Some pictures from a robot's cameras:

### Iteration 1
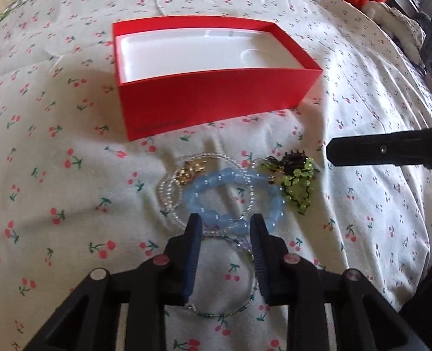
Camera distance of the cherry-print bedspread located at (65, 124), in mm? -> 129
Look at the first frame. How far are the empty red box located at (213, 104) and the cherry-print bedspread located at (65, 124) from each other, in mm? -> 121

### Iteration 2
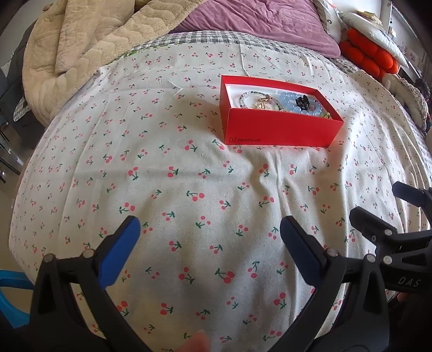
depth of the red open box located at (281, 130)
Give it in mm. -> 195
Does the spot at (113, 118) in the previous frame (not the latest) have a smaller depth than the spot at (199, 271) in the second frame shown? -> No.
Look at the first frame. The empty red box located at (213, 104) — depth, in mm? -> 154
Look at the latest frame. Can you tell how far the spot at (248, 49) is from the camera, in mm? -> 344
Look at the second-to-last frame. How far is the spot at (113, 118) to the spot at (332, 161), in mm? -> 170
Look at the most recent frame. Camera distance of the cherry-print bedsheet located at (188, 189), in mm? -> 178
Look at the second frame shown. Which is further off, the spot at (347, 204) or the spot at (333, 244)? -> spot at (347, 204)
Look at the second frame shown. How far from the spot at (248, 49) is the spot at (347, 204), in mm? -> 412
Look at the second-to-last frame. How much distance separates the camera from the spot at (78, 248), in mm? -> 111
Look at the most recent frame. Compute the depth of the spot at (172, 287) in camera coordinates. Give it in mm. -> 124
